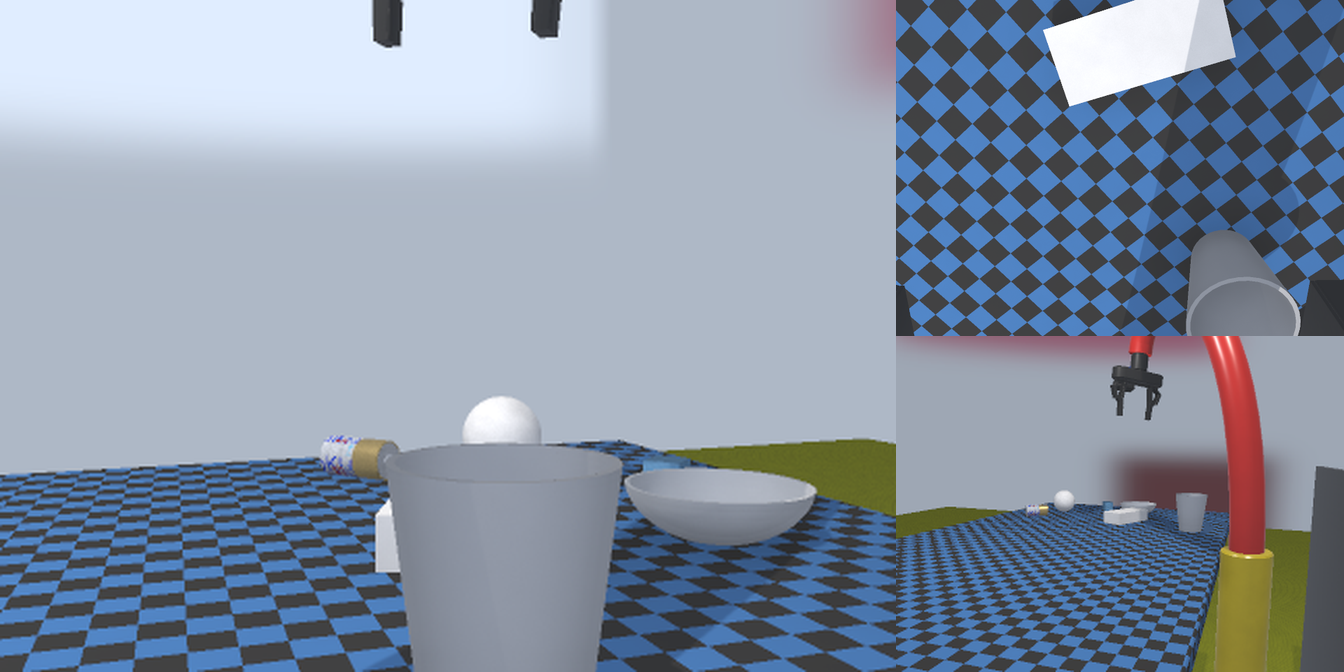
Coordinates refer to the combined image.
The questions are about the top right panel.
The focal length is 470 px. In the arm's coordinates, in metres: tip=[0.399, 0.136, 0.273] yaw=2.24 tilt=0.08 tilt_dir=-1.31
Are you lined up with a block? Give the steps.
Block: pixel (1137, 45)
Going straight down, the gripper lands at: (1135, 82)
Offset right in the image ~ 0.001 m
Offset up in the image ~ 0.030 m
Image right, in the arm's axes = (cos(yaw), sin(yaw)) = (cos(2.24), sin(2.24)) = (-0.620, 0.784)
Image up, in the arm's axes = (-sin(yaw), cos(yaw)) = (-0.784, -0.620)
Move = offset right * image right + offset up * image up = 0.001 * (-0.620, 0.784) + 0.030 * (-0.784, -0.620) = (-0.024, -0.018) m
New position = tip + move = (0.399, 0.136) + (-0.024, -0.018) = (0.375, 0.118) m
Distance to move = sqrt((-0.024)**2 + (-0.018)**2) = 0.030 m
Lined up (within 0.02 m)? 0.030 >= 0.02, so no
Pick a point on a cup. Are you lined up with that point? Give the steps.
Cup: pixel (1236, 298)
Going straight down, the gripper lands at: (1135, 82)
Offset right in the image ~ 0.086 m
Offset up in the image ~ -0.175 m
Image right, in the arm's axes = (cos(yaw), sin(yaw)) = (cos(2.24), sin(2.24)) = (-0.620, 0.784)
Image up, in the arm's axes = (-sin(yaw), cos(yaw)) = (-0.784, -0.620)
Move = offset right * image right + offset up * image up = 0.086 * (-0.620, 0.784) + (-0.175) * (-0.784, -0.620) = (0.084, 0.176) m
New position = tip + move = (0.399, 0.136) + (0.084, 0.176) = (0.483, 0.312) m
Distance to move = sqrt(0.084**2 + 0.176**2) = 0.195 m
Lined up (within 0.02 m)? 0.195 >= 0.02, so no
